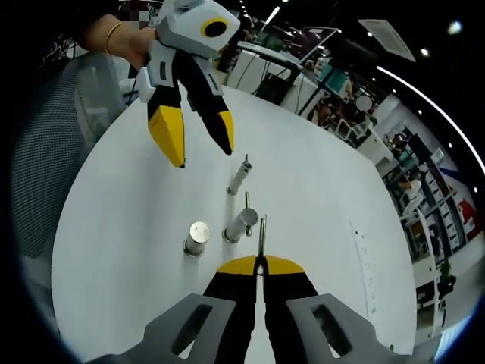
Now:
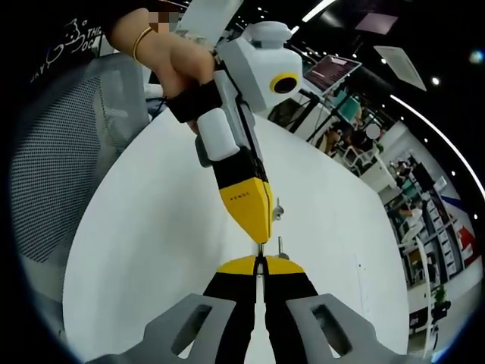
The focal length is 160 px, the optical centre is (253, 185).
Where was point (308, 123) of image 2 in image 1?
[297, 99]
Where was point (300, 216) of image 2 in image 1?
[281, 179]
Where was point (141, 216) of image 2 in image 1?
[115, 190]
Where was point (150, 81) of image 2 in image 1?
[129, 76]
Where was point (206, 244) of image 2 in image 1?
[175, 210]
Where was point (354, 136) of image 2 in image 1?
[345, 109]
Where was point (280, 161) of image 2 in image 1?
[258, 129]
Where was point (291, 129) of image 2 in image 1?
[276, 101]
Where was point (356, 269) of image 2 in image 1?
[353, 236]
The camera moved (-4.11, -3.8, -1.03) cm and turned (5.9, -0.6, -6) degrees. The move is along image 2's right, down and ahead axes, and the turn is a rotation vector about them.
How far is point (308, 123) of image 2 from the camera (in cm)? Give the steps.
In image 1: (297, 99)
Lens distortion: too large to triangulate
Depth ≈ 183.7 cm
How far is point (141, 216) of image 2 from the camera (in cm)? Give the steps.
In image 1: (115, 190)
Lens distortion: too large to triangulate
Depth ≈ 17.3 cm
